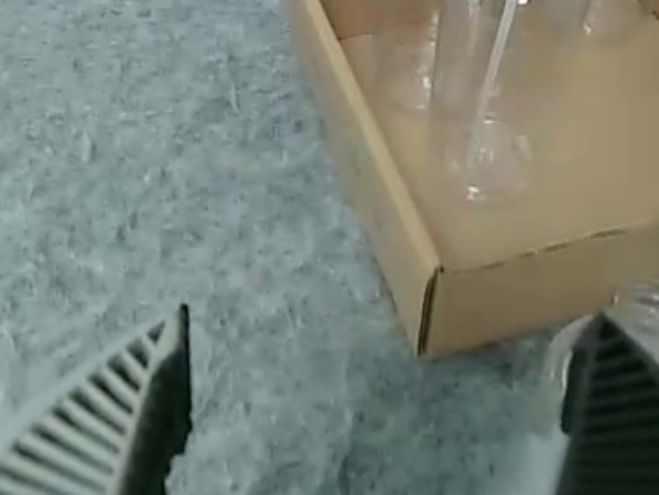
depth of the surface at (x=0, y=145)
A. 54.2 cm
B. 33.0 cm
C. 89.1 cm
B
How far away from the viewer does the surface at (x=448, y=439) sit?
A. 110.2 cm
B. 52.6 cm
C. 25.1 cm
C
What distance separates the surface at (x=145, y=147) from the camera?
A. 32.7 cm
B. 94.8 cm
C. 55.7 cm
A
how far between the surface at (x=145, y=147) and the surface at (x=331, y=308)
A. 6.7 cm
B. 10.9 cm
B
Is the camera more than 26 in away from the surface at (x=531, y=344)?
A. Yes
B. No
B
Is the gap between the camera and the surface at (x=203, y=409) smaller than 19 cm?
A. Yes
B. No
B
